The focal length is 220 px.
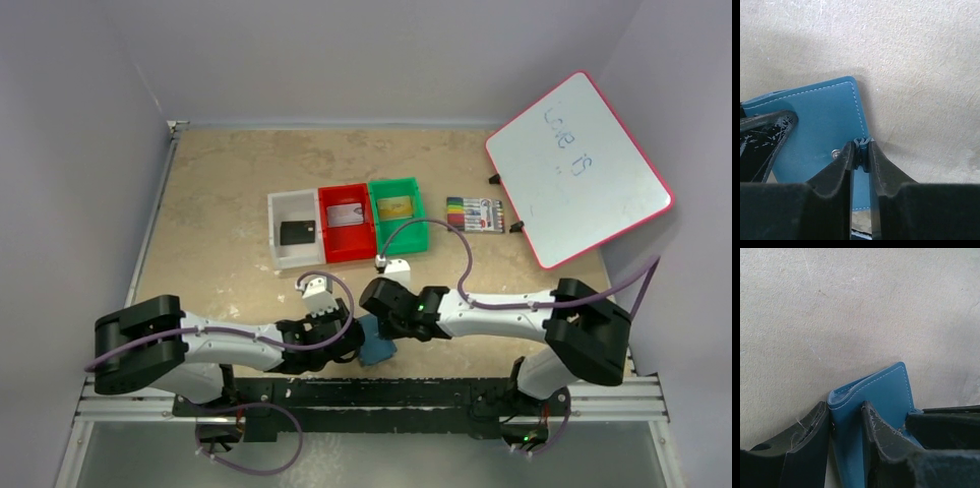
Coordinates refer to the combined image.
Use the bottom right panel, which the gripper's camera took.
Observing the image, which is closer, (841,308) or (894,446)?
(894,446)

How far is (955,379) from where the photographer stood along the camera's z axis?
22.5cm

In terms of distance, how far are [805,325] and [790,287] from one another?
25 millimetres

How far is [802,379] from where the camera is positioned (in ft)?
0.473

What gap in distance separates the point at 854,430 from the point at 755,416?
0.209 feet

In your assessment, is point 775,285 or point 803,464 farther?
point 775,285

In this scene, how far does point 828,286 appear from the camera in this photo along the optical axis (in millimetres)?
148

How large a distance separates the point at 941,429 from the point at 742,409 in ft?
0.421

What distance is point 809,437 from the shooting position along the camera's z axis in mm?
83

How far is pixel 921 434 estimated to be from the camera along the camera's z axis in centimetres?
16.0

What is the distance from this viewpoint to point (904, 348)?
0.186 meters

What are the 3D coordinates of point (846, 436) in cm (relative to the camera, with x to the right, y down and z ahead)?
(-0.9, 4.5, 14.1)

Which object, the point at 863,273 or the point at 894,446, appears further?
the point at 863,273

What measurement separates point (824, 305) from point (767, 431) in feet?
0.299

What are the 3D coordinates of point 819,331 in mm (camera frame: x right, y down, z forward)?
(-28, -25, 147)

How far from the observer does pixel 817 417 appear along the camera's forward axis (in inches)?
4.22

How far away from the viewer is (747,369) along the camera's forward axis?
12.7 centimetres
